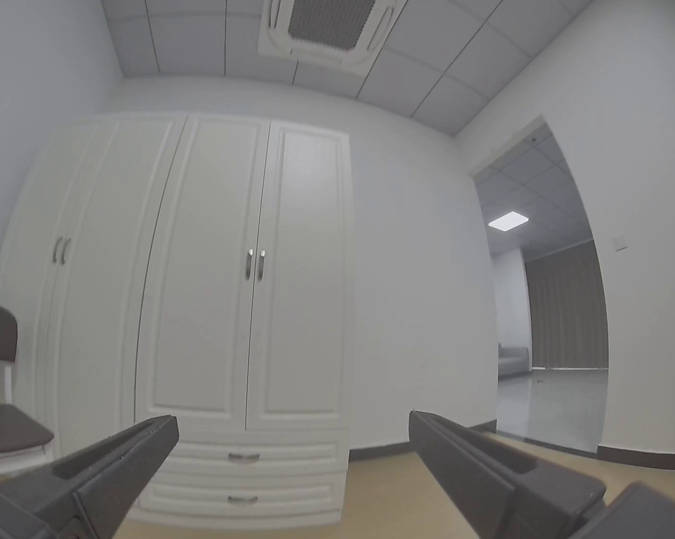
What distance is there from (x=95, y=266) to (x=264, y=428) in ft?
2.854

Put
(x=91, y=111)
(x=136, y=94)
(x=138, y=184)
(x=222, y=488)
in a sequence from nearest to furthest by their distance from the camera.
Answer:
(x=222, y=488) < (x=138, y=184) < (x=91, y=111) < (x=136, y=94)

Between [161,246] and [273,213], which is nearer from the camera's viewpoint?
[161,246]

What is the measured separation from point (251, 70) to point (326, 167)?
158.5cm

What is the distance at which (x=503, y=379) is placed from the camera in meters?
4.328

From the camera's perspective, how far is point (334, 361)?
897 millimetres

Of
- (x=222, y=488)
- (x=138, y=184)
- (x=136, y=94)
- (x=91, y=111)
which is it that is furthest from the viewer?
(x=136, y=94)

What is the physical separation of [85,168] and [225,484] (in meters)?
1.426

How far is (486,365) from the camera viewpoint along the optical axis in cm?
192.5

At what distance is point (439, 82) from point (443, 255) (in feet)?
5.250

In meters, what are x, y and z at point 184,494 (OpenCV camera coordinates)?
(-0.503, 0.796, 0.561)

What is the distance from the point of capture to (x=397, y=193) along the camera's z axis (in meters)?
1.989

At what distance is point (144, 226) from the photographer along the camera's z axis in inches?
29.89

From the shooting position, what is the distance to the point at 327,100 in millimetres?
2072

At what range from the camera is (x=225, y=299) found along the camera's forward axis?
31.87 inches

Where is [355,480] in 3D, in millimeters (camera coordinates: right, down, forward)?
(149, 1138, 1109)

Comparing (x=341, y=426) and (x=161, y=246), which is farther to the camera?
(x=341, y=426)

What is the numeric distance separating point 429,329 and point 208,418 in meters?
1.541

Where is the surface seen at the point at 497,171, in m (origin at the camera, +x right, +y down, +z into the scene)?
(2.236, -1.355, 3.163)

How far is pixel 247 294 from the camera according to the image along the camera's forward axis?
2.769 ft

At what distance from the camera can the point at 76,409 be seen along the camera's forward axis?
1.607ft

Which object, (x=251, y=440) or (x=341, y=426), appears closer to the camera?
(x=251, y=440)

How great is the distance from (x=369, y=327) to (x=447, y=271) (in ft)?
2.792
